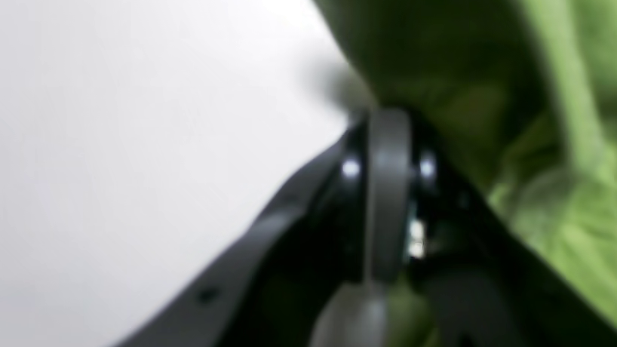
The distance from the camera to point (253, 65) is 0.116 metres.
The camera sees point (251, 265) at a depth of 0.071 metres.
Looking at point (613, 49) and point (73, 299), the one further back is point (73, 299).
Of point (610, 204) and point (62, 327), the lower depth value goes to point (610, 204).
Point (172, 177) appears at a camera distance of 0.128 metres.
